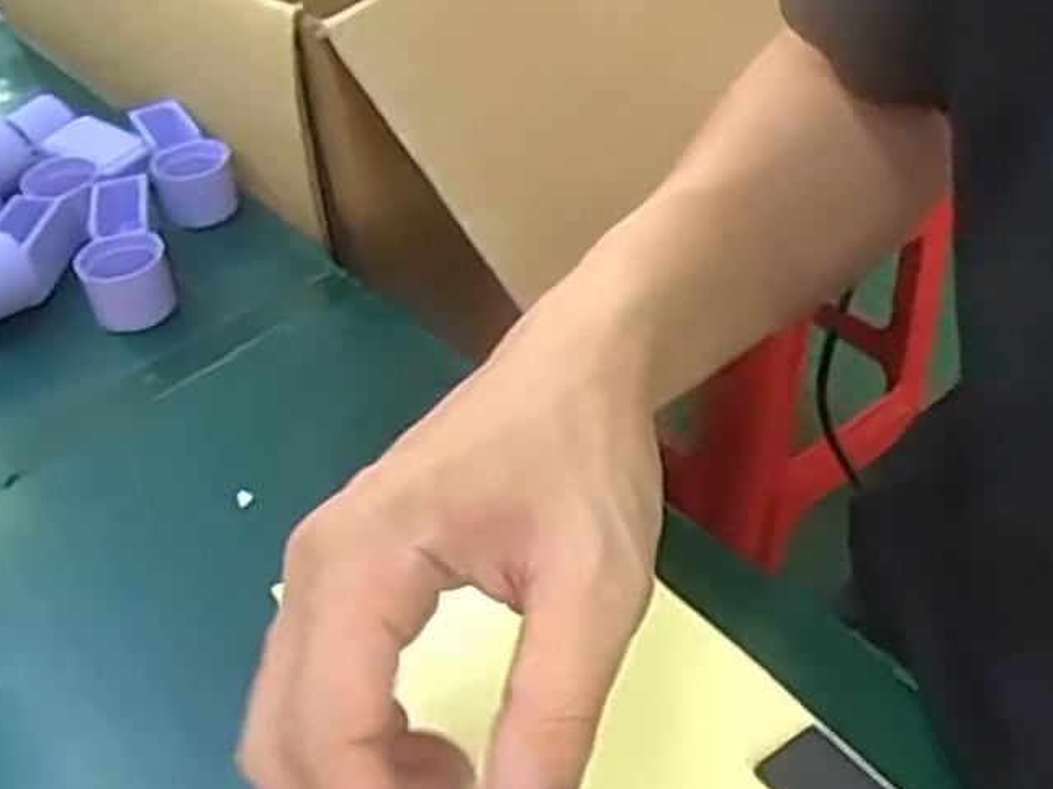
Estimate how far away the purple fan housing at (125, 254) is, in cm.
51.9
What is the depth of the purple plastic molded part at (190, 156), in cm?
57.3
